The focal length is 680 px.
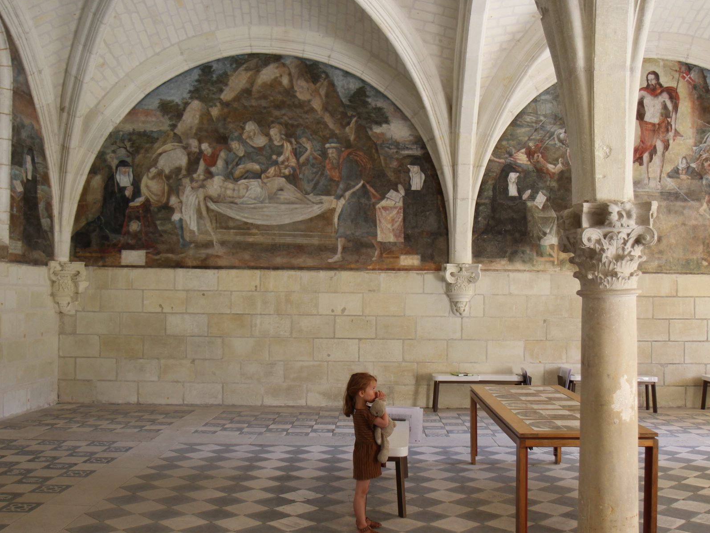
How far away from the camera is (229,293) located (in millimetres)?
10783

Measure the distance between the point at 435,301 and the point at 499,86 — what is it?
3.49 meters

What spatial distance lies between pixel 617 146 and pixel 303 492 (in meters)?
3.82

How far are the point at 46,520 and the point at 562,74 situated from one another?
189 inches

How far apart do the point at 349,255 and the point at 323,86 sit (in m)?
2.75

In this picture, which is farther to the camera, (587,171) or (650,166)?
(650,166)

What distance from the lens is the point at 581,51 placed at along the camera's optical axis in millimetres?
4093

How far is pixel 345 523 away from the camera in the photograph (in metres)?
5.04

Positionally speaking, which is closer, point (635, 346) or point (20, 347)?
point (635, 346)

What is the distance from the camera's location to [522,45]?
33.4 feet

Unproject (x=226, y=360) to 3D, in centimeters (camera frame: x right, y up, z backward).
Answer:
(-202, -148, -1072)

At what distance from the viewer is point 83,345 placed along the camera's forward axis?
1083 cm

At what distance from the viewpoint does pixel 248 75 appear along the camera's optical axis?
10993 mm

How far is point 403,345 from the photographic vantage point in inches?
421

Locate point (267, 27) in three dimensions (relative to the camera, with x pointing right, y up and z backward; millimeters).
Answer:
(-1393, 3808, -10921)

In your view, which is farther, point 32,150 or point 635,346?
point 32,150

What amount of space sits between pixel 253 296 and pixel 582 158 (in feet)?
24.1

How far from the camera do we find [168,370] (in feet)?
35.2

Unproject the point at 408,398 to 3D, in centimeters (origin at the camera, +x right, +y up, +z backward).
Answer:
(85, -207, -1060)

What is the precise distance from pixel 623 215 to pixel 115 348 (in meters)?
8.81

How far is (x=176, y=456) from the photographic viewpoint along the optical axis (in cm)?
721
